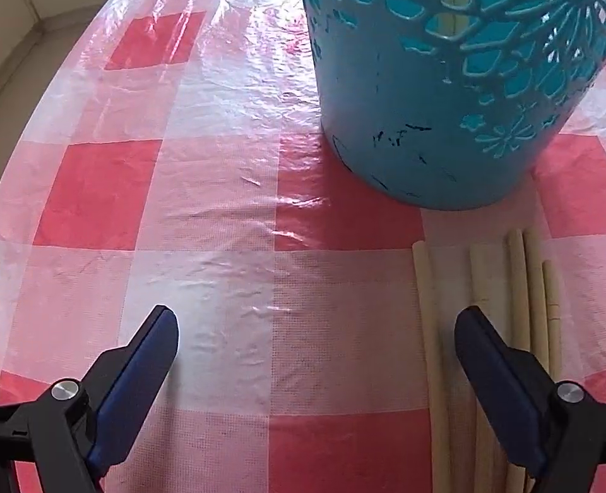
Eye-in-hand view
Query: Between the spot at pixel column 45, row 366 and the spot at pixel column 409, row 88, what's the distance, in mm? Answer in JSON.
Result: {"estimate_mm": 156}
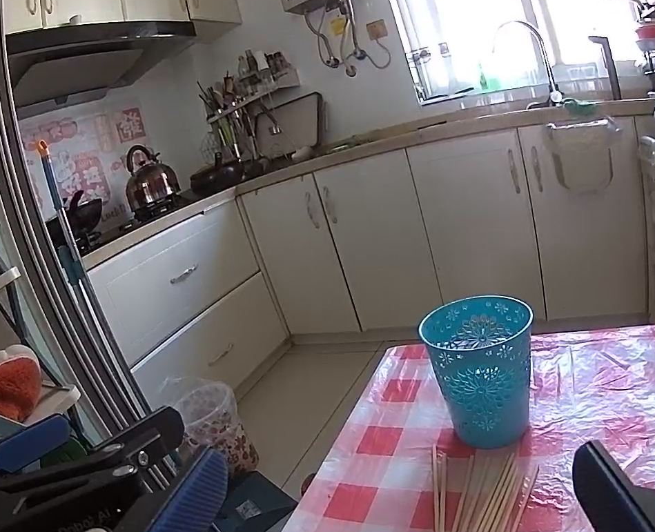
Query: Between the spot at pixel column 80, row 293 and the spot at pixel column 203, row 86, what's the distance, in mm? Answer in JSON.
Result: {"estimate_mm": 1747}
